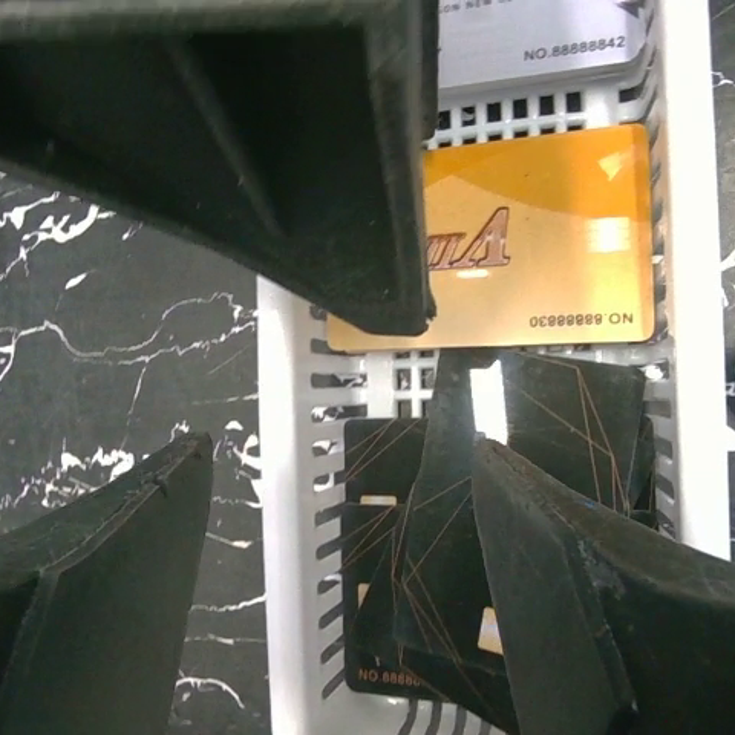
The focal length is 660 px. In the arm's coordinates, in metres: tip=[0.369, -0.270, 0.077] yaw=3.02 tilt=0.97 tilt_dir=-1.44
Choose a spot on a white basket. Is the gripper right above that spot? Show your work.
White basket: at (319, 386)
Spot straight below the gripper: (395, 441)
Gap right in the image ~ -0.020 m
Gap up in the image ~ 0.017 m
Image right, in the arm's axes = (cos(yaw), sin(yaw)) = (cos(3.02), sin(3.02)) = (-0.993, 0.121)
Image up, in the arm's axes = (-sin(yaw), cos(yaw)) = (-0.121, -0.993)
Move = gap right * image right + gap up * image up = -0.020 * (-0.993, 0.121) + 0.017 * (-0.121, -0.993) = (0.018, -0.019) m
Goal = tip + move = (0.369, -0.270) + (0.018, -0.019) = (0.387, -0.289) m
Length of the move = sqrt(0.018**2 + (-0.019)**2) = 0.026 m
Lined up (within 0.02 m)? 0.026 >= 0.02, so no
